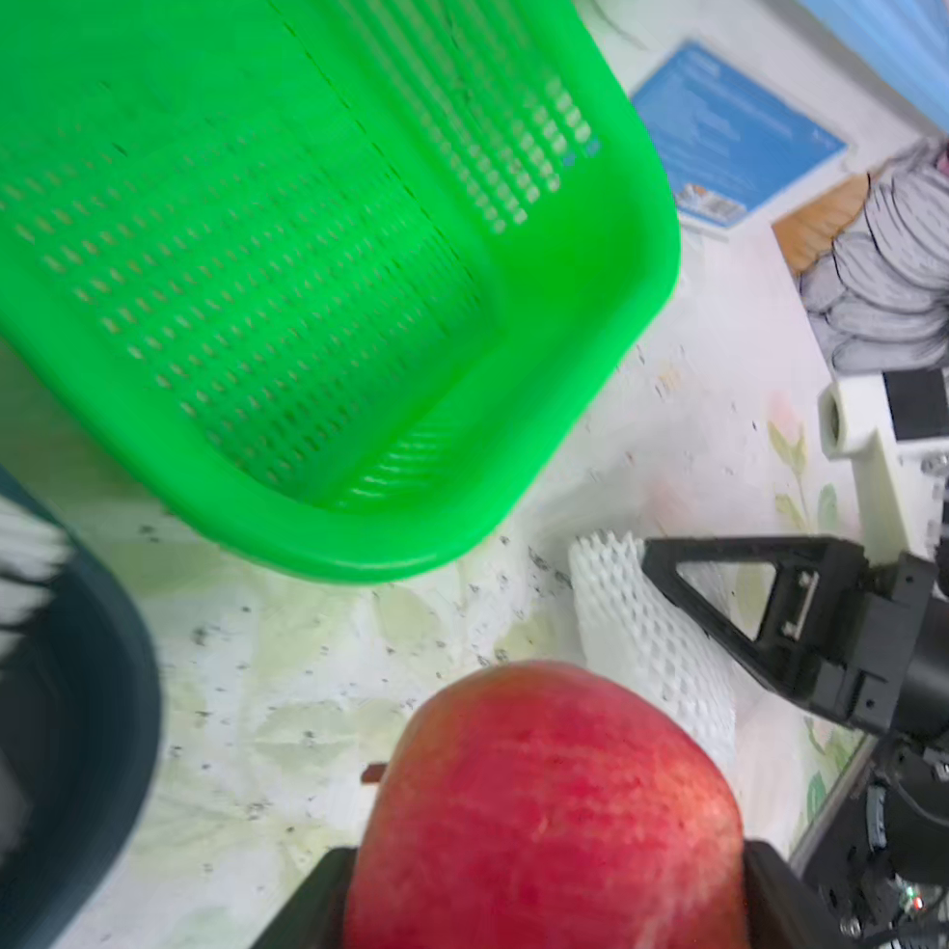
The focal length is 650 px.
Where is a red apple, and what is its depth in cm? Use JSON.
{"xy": [546, 915], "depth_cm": 7.0}
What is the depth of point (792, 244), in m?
0.68
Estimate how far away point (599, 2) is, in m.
0.29
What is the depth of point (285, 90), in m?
0.29
